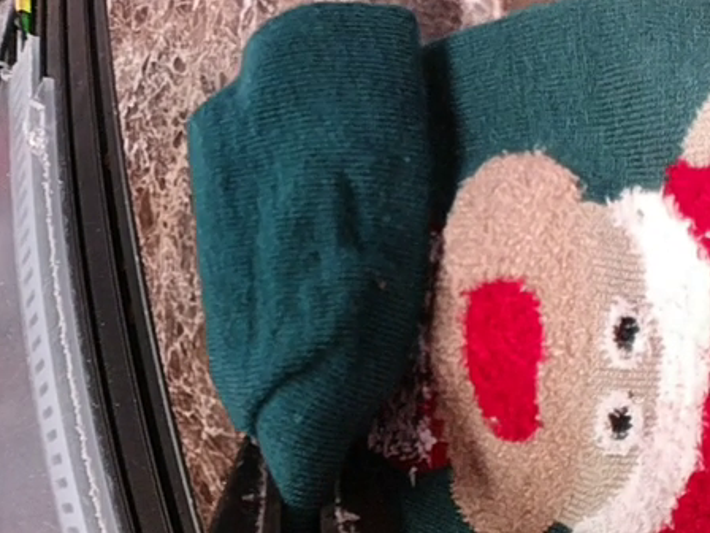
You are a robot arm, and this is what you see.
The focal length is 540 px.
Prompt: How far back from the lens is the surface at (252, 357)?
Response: Around 7.2 centimeters

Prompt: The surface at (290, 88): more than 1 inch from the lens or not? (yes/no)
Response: Yes

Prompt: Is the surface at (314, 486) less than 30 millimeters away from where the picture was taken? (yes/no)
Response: No

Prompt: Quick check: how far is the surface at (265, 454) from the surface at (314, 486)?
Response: Around 0.8 centimeters

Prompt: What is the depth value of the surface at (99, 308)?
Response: Around 17.4 centimeters

